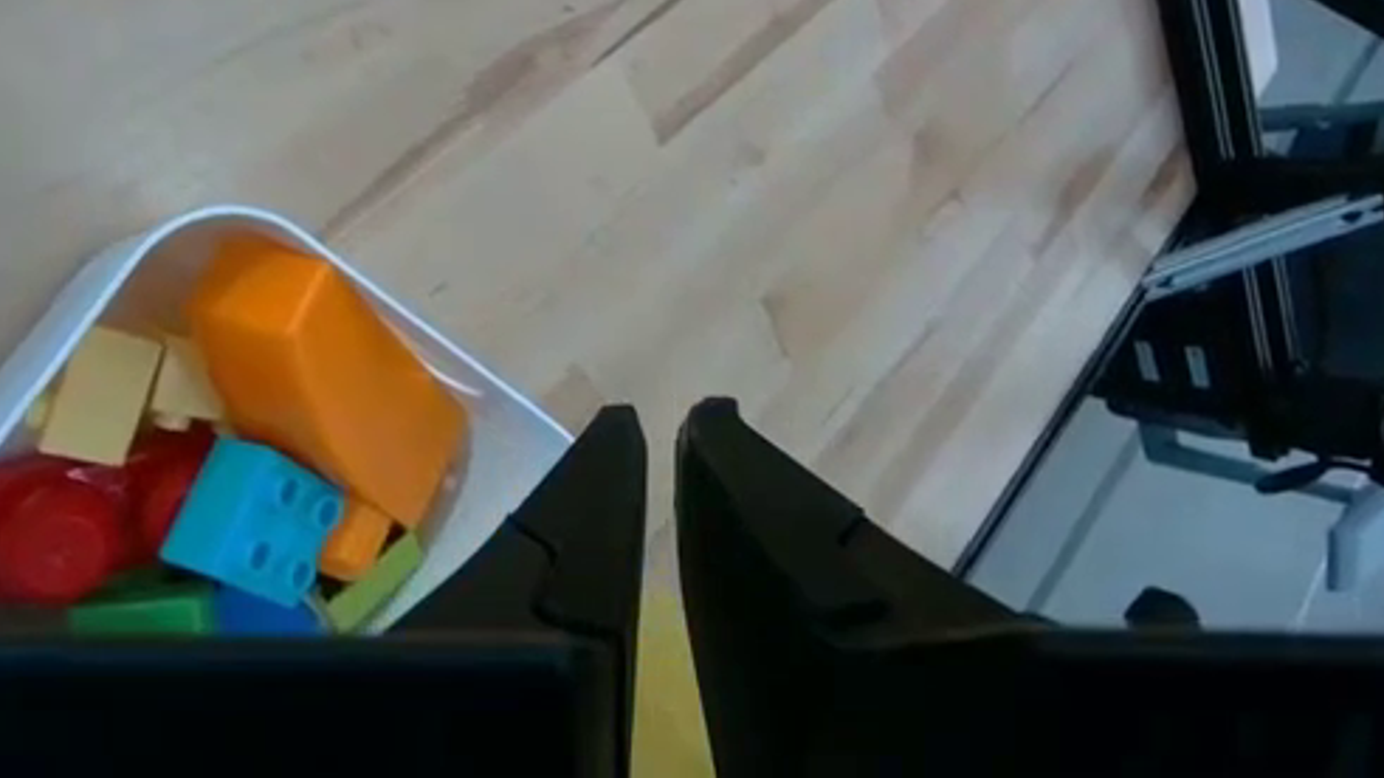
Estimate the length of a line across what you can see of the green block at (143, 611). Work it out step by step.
Physical size: about 3.2 cm
Edges: (68, 615), (209, 609)
Size in pixels = sqrt((209 - 68)^2 + (615 - 609)^2) = 141 px
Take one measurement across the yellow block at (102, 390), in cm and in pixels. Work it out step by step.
Physical size: about 3.2 cm
Edges: (80, 458), (122, 333)
Size in pixels = sqrt((122 - 80)^2 + (458 - 333)^2) = 132 px
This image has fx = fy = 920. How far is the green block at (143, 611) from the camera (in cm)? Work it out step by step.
Depth = focal length * physical size / size in pixels = 920 * 3.2 / 141 = 20.9 cm
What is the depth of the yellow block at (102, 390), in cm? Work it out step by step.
Depth = focal length * physical size / size in pixels = 920 * 3.2 / 132 = 22.3 cm
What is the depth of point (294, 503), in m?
0.225
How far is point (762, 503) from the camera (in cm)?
7.8
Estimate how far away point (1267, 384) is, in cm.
75.5
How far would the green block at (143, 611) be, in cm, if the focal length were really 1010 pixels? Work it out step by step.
Depth = focal length * physical size / size in pixels = 1010 * 3.2 / 141 = 22.9 cm
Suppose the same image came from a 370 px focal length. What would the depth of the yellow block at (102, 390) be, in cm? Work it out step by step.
Depth = focal length * physical size / size in pixels = 370 * 3.2 / 132 = 9.0 cm
